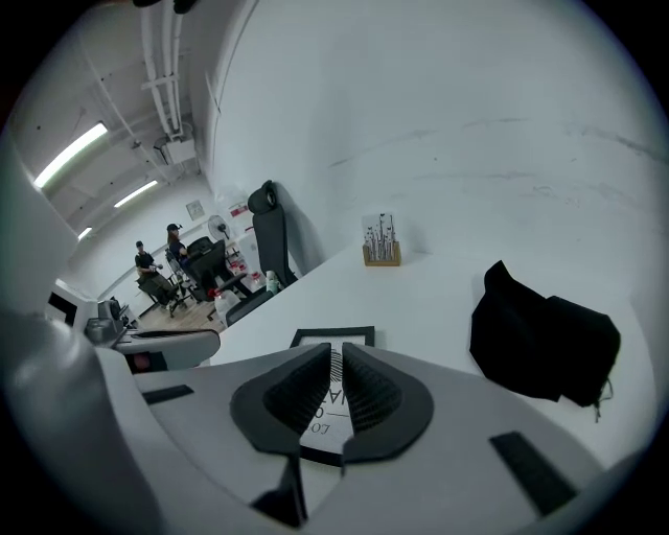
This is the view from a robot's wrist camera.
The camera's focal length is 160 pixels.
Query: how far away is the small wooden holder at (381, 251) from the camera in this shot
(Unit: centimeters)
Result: 43.9
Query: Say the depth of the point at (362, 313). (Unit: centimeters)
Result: 31.7
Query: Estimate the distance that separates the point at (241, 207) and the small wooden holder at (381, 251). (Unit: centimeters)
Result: 153.6
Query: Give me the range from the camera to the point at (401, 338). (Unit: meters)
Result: 0.241
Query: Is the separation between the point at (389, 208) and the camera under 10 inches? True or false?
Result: false
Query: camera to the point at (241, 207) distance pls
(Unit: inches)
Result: 54.9
